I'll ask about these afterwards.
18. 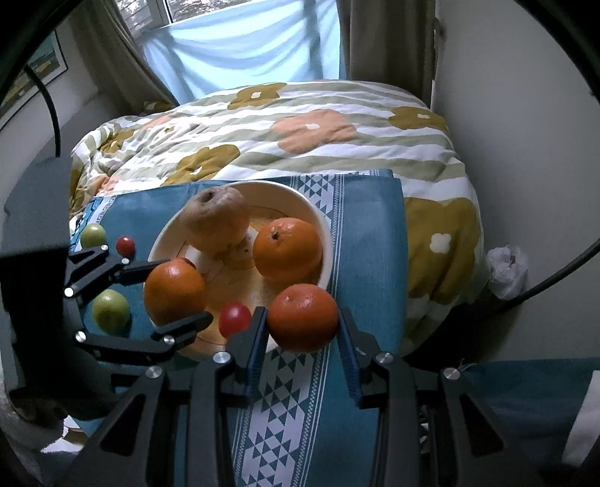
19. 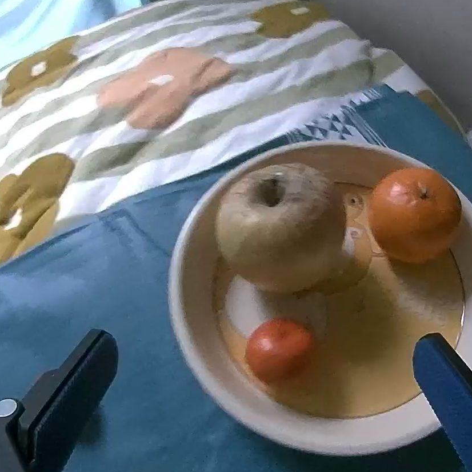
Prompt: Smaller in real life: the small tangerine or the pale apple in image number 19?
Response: small tangerine

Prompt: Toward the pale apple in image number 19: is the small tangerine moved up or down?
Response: up

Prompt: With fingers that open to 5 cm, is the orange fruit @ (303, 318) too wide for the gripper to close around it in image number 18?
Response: No.

